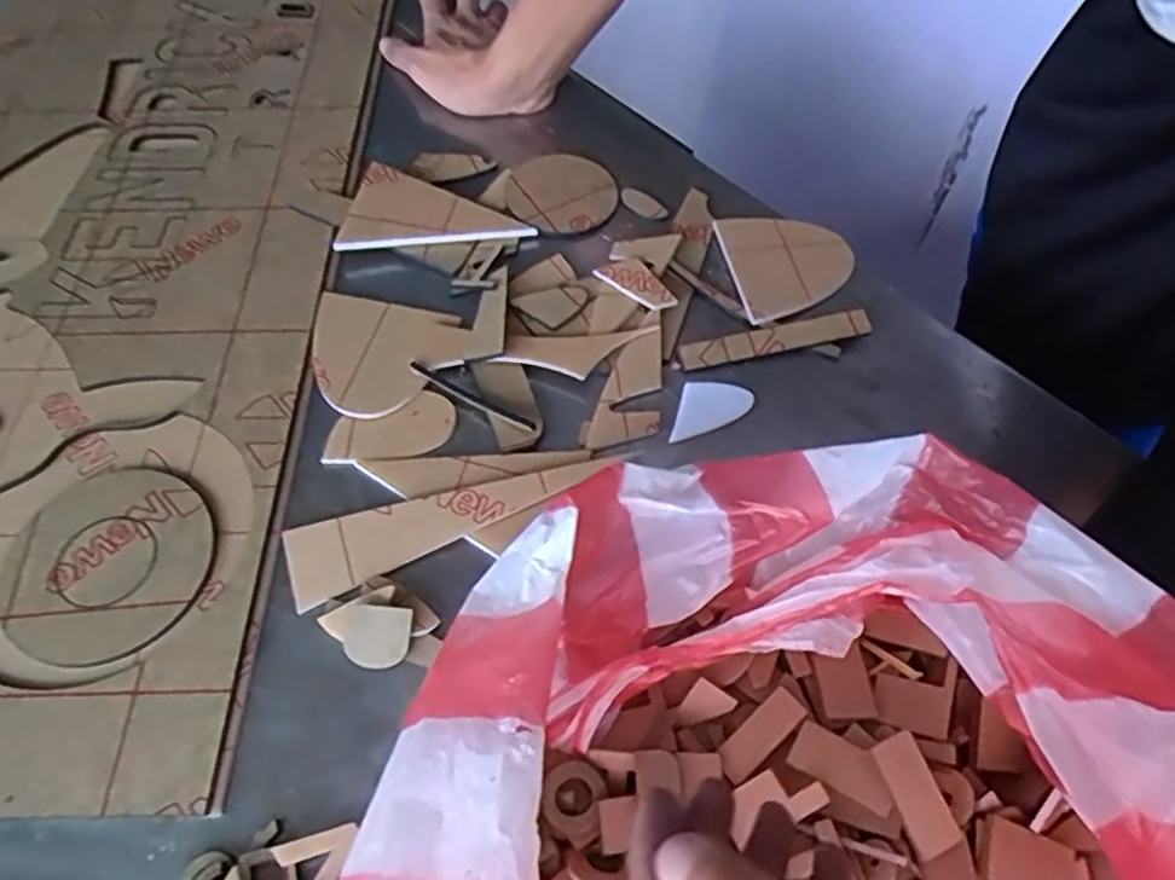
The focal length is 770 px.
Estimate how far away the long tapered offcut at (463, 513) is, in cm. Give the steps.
Opposite edges: (295, 609), (619, 458)
True span ≈ 17.4 cm
Span in pixels = √((619 - 295)² + (609 - 458)²) = 357 px
Depth = focal length × true span / span in pixels = 770 × 17.4 / 357 = 37.5 cm
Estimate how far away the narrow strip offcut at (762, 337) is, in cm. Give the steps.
Opposite edges: (678, 359), (870, 320)
True span ≈ 10.8 cm
Span in pixels = √((870 - 678)² + (359 - 320)²) = 196 px
Depth = focal length × true span / span in pixels = 770 × 10.8 / 196 = 42.4 cm
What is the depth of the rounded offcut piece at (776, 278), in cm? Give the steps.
Opposite edges: (724, 260), (855, 260)
True span ≈ 7.8 cm
Span in pixels = 855 - 724 = 131 px
Depth = focal length × true span / span in pixels = 770 × 7.8 / 131 = 45.8 cm
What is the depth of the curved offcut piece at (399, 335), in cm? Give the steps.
Opposite edges: (310, 361), (505, 334)
True span ≈ 10.8 cm
Span in pixels = √((505 - 310)² + (361 - 334)²) = 197 px
Depth = focal length × true span / span in pixels = 770 × 10.8 / 197 = 42.2 cm
